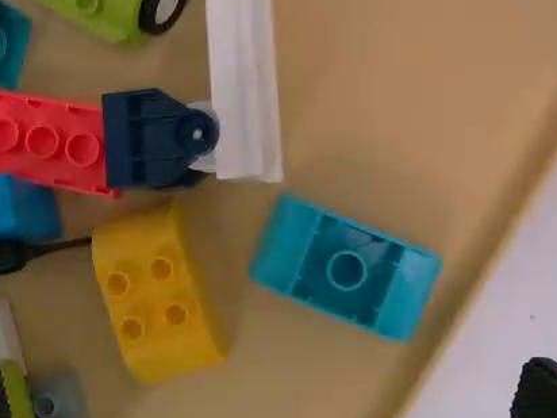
Q: By how much, and which way, is the yellow studded block at pixel (169, 337) off to the side of the gripper? Tell me briefly.
A: Maybe 1.2 in to the left.
Q: Estimate how much forward motion is left before the fingertips come level with the yellow studded block at pixel (169, 337). Tell me briefly.
A: The yellow studded block at pixel (169, 337): 2.8 in.
